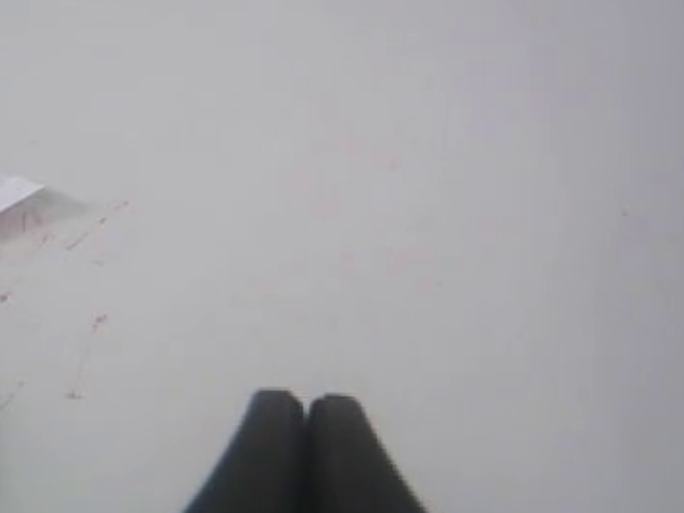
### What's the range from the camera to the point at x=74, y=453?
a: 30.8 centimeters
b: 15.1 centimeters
a: 30.8 centimeters

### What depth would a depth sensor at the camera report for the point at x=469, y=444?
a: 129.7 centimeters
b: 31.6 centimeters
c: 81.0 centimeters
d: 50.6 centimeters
b: 31.6 centimeters

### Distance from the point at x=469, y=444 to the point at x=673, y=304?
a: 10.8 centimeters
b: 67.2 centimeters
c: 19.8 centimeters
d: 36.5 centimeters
a: 10.8 centimeters

